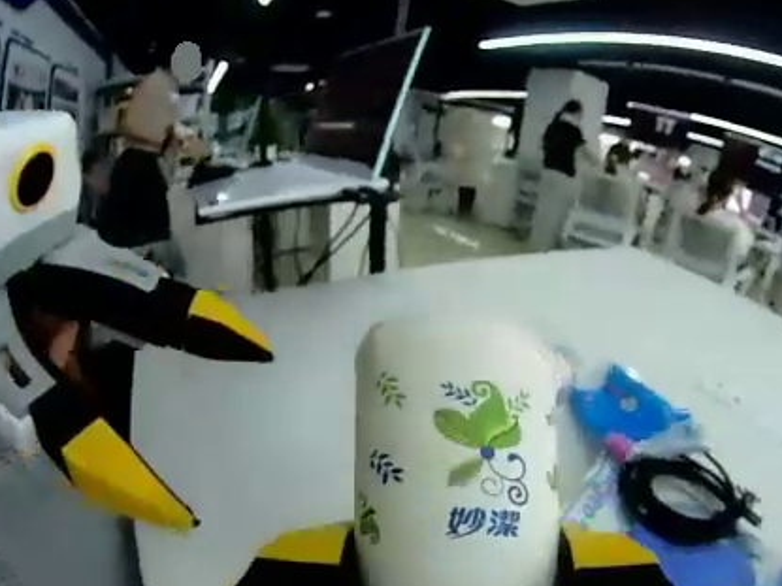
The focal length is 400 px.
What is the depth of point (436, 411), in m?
0.094
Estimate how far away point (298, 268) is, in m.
2.145
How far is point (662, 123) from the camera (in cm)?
267.9
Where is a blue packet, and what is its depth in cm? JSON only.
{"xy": [628, 406], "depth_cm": 33.6}
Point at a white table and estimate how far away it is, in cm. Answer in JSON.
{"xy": [298, 362], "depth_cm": 38.8}
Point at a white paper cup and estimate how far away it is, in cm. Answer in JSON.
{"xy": [458, 443], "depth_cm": 9.0}
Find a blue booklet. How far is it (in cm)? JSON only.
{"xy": [720, 569], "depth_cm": 19.3}
